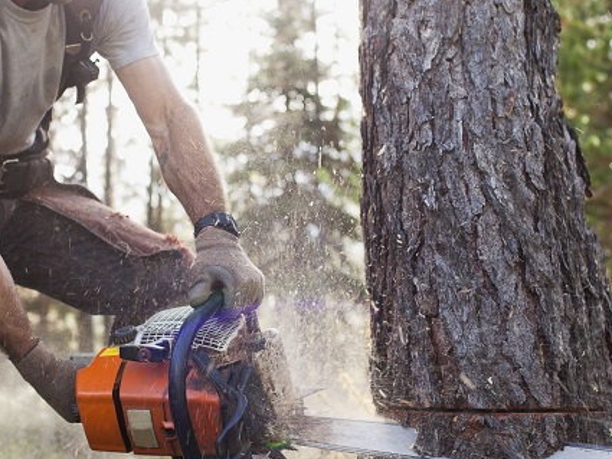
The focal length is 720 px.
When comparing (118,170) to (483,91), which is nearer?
(483,91)

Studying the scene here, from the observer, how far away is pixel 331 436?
2297mm

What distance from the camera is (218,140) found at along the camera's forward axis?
961cm

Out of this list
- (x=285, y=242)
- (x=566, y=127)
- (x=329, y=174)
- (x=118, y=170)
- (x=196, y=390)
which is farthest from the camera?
(x=118, y=170)

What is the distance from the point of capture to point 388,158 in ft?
8.00

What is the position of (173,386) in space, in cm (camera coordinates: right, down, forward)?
(-38, 45, 203)

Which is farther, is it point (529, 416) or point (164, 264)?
point (164, 264)

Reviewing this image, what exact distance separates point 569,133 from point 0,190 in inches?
85.6

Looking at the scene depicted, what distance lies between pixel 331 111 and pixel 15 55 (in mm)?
7262

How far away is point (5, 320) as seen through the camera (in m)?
2.34

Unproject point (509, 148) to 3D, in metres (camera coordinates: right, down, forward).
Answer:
(0.63, -0.25, 2.31)

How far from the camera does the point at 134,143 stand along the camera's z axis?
13.8 metres

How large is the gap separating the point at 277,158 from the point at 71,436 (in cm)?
377

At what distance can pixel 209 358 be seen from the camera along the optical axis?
2.12 metres

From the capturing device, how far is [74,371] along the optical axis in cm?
235

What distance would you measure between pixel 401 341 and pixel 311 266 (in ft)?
9.21

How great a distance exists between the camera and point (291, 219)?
6373 millimetres

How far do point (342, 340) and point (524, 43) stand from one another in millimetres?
2169

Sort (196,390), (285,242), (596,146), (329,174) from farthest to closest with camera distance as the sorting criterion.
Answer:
(596,146) > (329,174) > (285,242) > (196,390)

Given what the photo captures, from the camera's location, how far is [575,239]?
8.01ft

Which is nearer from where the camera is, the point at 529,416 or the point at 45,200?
the point at 529,416

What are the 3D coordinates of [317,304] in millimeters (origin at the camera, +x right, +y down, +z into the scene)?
(68, 472, 4528)

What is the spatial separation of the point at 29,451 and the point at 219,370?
11.7ft
